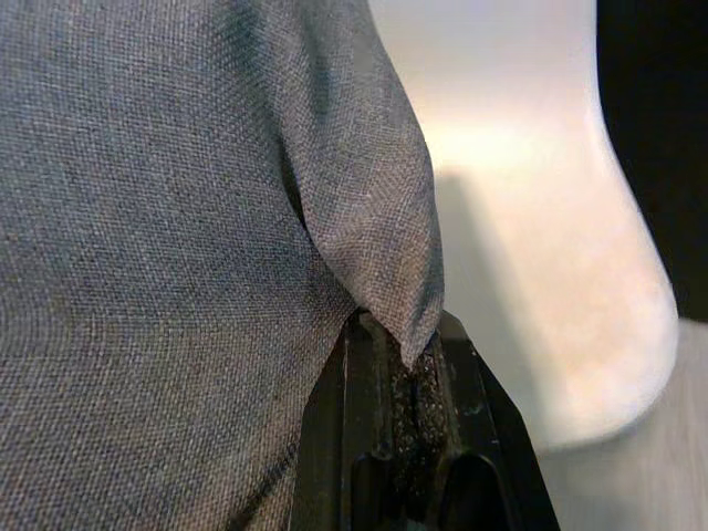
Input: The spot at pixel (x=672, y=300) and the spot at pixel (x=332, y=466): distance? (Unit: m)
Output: approximately 0.409 metres
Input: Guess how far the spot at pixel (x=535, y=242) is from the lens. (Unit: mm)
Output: approximately 444 millimetres
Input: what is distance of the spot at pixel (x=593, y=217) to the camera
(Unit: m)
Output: approximately 0.443 metres
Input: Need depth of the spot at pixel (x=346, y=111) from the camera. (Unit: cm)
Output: approximately 10.0 centimetres
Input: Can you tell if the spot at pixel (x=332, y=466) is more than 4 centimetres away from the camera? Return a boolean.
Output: true
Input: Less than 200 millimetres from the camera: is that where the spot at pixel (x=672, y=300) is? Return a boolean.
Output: false
